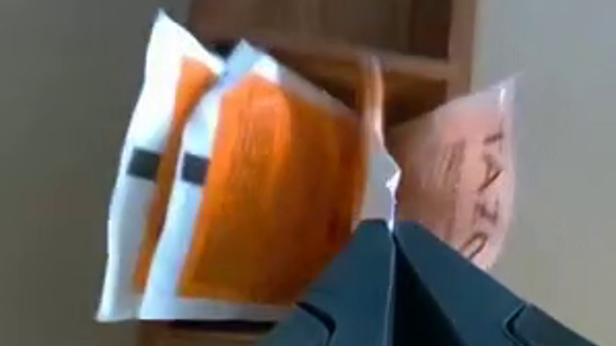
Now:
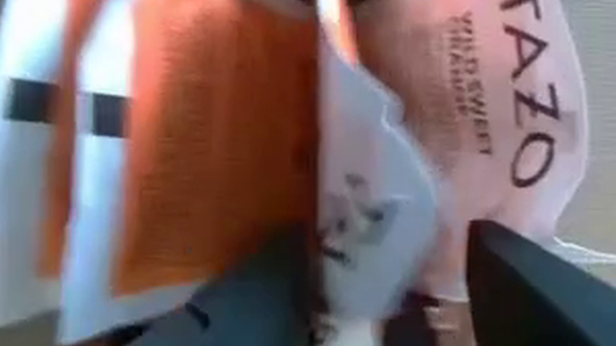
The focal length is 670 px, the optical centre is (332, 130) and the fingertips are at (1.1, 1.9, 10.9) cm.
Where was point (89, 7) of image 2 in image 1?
[190, 101]
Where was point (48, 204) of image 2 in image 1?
[147, 238]
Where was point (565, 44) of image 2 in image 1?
[510, 172]
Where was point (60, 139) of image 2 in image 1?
[161, 192]
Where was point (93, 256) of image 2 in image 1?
[171, 269]
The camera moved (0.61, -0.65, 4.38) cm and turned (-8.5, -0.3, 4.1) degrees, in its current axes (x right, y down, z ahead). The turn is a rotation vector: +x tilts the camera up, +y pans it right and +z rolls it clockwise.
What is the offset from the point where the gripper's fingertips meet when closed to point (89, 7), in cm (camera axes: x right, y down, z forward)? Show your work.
Match in image 1: (190, 101)
Lens distortion: small
With the camera's turn undone = (190, 101) rotated by (8.5, 0.3, -4.1) degrees = (186, 11)
Shift in x = 186 − 89 = 97 px
Pixels from centre = 186 − 332 = -146 px
Depth = (focal length × move right − pixels from centre × move ahead) / shift = (670 × 0.61 − (-146) × 4.38) / 97 = (408.7 − (-639.48)) / 97 = 1048.18 / 97 = 10.8 cm
Right of the camera = (x − centre x) × depth / focal length = (89 − 332) × 10.8 / 670 = -3.9 cm
Down from the camera = (y − centre y) × depth / focal length = (7 − 130) × 10.8 / 670 = -2.0 cm
Offset = (right, down, depth) − fingertips = (-3.9, -2.0, 10.8) − (1.1, 1.9, 10.9) = (-5.0, -3.9, -0.1) cm
If I closed now, would that point be between the fingertips? no
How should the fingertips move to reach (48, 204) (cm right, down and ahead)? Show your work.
Match in image 1: (147, 238)
Lens distortion: small
With the camera's turn undone = (147, 238) rotated by (8.5, 0.3, -4.1) degrees = (158, 150)
Shift in x = 158 − 48 = 110 px
Pixels from centre = 158 − 332 = -174 px
Depth = (focal length × move right − pixels from centre × move ahead) / shift = (670 × 0.61 − (-174) × 4.38) / 110 = (408.7 − (-762.12)) / 110 = 1170.82 / 110 = 10.6 cm
Right of the camera = (x − centre x) × depth / focal length = (48 − 332) × 10.6 / 670 = -4.5 cm
Down from the camera = (y − centre y) × depth / focal length = (204 − 130) × 10.6 / 670 = 1.2 cm
Offset = (right, down, depth) − fingertips = (-4.5, 1.2, 10.6) − (1.1, 1.9, 10.9) = (-5.6, -0.7, -0.3) cm
If I closed now, would that point be between the fingertips? no
